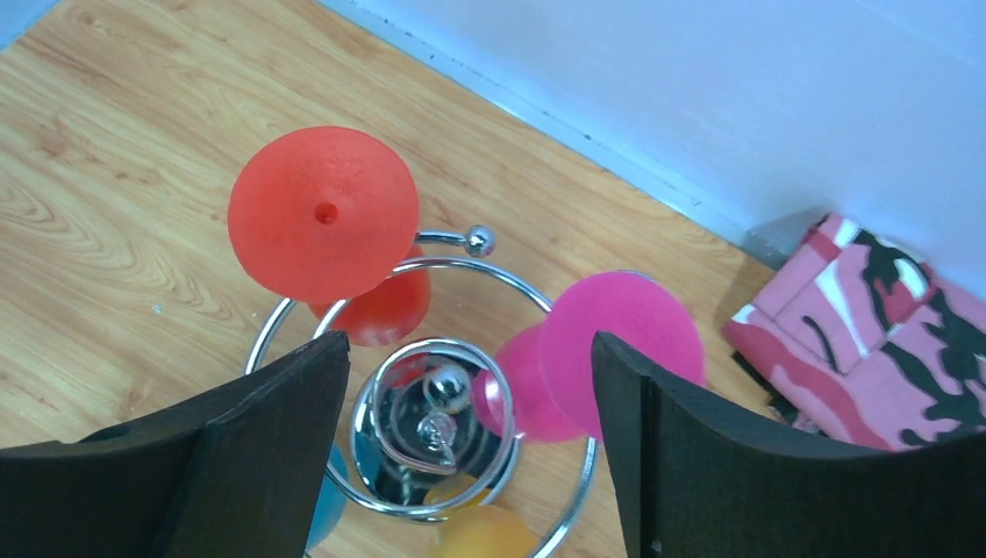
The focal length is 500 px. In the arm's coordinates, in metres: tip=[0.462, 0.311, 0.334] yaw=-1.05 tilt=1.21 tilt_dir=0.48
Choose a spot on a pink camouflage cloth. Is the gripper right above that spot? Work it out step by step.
Pink camouflage cloth: at (857, 331)
Going straight down, the gripper lands at: (443, 412)
Gap right in the picture ≈ 0.347 m
Gap up in the picture ≈ 0.066 m
Picture right, in the arm's axes = (cos(yaw), sin(yaw)) = (cos(-1.05), sin(-1.05)) = (0.498, -0.867)
Picture up, in the arm's axes = (-sin(yaw), cos(yaw)) = (0.867, 0.498)
Move = gap right · picture right + gap up · picture up = 0.347 · (0.498, -0.867) + 0.066 · (0.867, 0.498) = (0.230, -0.268) m
Goal = tip + move = (0.462, 0.311) + (0.230, -0.268) = (0.692, 0.043) m
Length of the move = √(0.230² + (-0.268)²) = 0.353 m
Lined up (within 0.02 m)? 0.353 ≥ 0.02, so no
